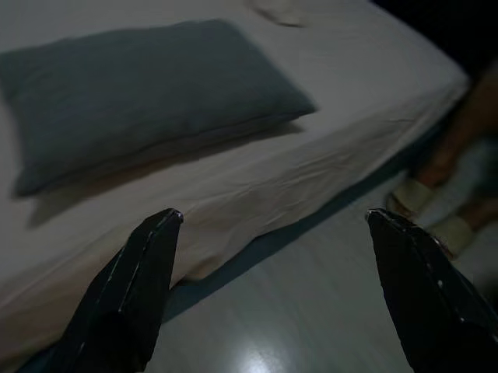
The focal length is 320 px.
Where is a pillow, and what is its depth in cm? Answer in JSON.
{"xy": [139, 85], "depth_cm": 43.1}
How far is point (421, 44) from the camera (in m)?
0.89
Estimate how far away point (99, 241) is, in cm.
43.6
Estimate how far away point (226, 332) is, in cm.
80.8
